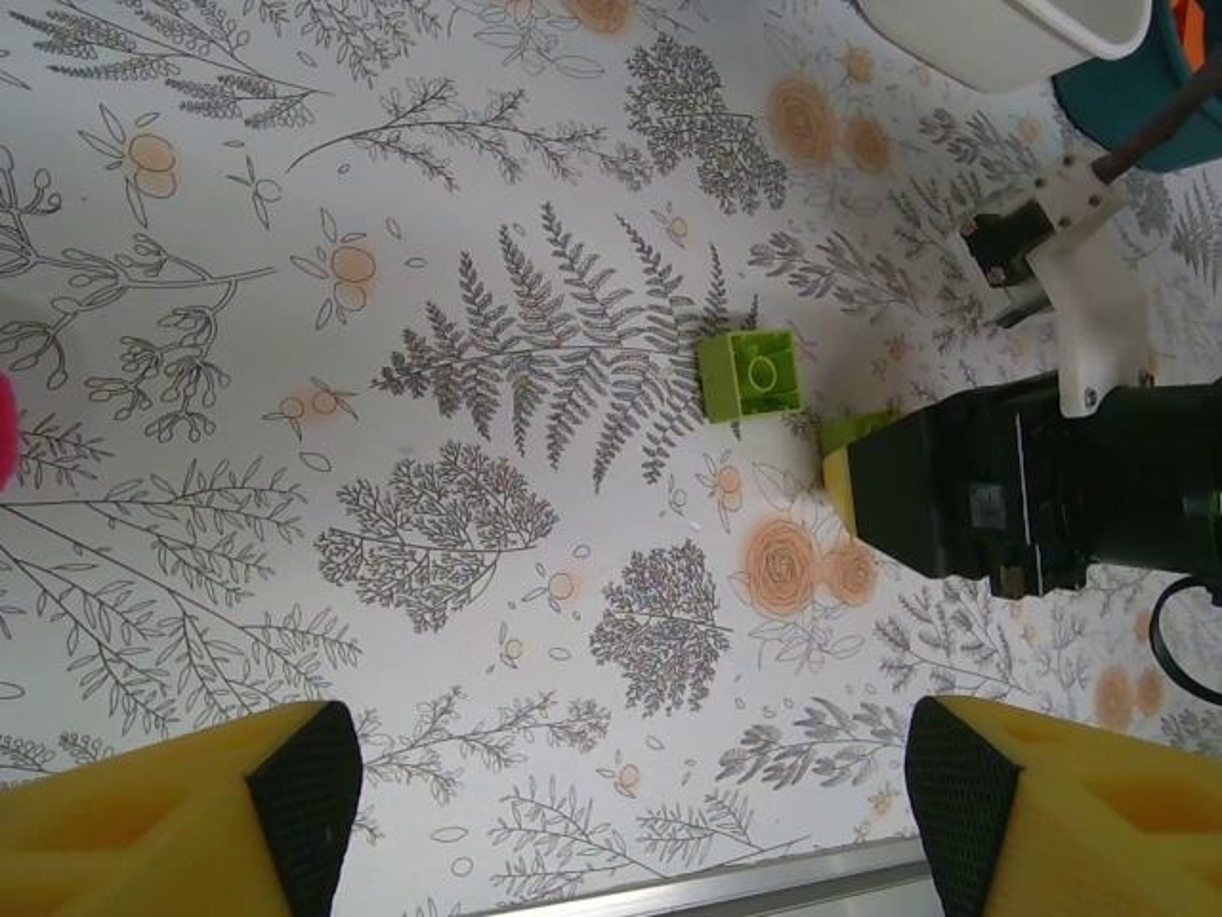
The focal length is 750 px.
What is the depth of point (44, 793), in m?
0.068
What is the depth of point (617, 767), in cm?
25.8
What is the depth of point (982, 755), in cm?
7.5
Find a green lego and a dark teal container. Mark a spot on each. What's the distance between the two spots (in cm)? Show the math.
Green lego: at (749, 367), depth ≈ 27.3 cm
Dark teal container: at (1110, 96), depth ≈ 41.2 cm
Difference in the image plane ≈ 28.4 cm
Depth difference = 41.2 - 27.3 = 13.9 cm
Distance = √(difference in the image plane² + depth difference²) = √(28.4² + 13.9²) = 31.6 cm
